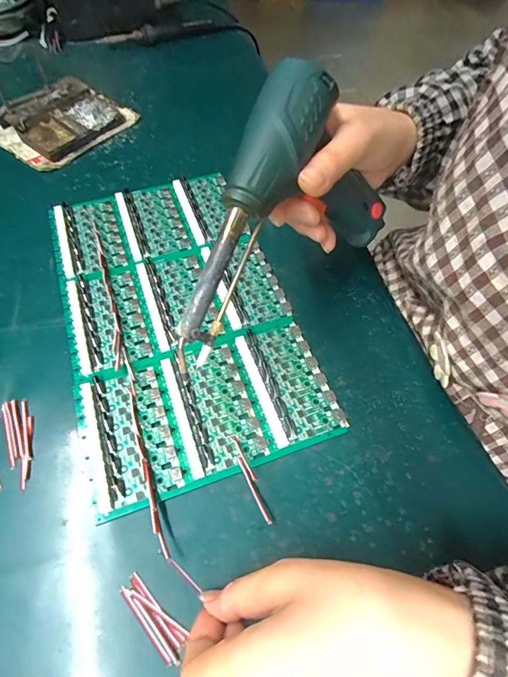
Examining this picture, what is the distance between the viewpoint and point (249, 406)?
28.1 centimetres

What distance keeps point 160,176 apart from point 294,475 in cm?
35.6

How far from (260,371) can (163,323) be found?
94 mm

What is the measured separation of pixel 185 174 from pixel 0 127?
0.812ft

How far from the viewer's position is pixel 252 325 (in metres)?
0.320

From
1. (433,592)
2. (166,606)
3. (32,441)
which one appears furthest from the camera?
(32,441)

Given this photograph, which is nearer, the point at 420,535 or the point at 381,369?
the point at 420,535

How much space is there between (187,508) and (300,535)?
0.254 ft

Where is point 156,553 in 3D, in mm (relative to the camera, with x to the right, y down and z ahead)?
(-62, 138, 229)

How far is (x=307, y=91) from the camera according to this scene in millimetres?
210

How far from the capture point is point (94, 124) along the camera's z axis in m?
0.446

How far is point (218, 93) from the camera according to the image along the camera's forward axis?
512mm

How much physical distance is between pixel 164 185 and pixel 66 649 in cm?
40.6

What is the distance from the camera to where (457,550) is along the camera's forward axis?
23.4 centimetres

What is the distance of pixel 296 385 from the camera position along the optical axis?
0.291m

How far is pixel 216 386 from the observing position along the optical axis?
0.289 m

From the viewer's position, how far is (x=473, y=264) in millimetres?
220

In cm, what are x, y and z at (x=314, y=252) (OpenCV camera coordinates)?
(5.9, -8.3, 36.5)

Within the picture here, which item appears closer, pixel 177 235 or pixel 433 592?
pixel 433 592

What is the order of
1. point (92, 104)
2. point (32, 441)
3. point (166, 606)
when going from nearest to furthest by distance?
point (166, 606) → point (32, 441) → point (92, 104)

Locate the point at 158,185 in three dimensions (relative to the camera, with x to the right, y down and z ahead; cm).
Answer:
(-10.7, -17.0, 41.3)

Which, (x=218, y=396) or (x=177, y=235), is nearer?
(x=218, y=396)

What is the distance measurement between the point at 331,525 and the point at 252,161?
23.3 cm
